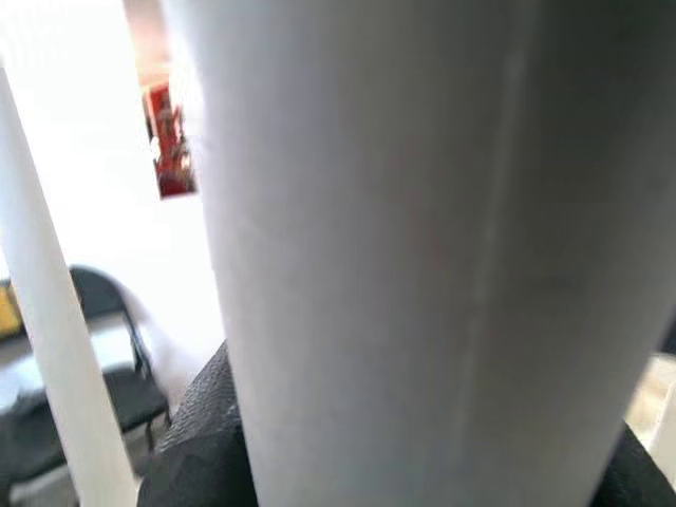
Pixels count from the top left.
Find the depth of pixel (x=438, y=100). roughly 45 millimeters
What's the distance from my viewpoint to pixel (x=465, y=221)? roughly 48 millimeters
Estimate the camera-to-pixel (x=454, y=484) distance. roughly 62 millimeters
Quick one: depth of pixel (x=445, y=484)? roughly 62 millimeters
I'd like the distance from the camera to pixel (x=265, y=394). roughly 61 millimeters
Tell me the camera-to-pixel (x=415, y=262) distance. roughly 50 millimeters
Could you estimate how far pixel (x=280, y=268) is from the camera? roughly 53 millimeters
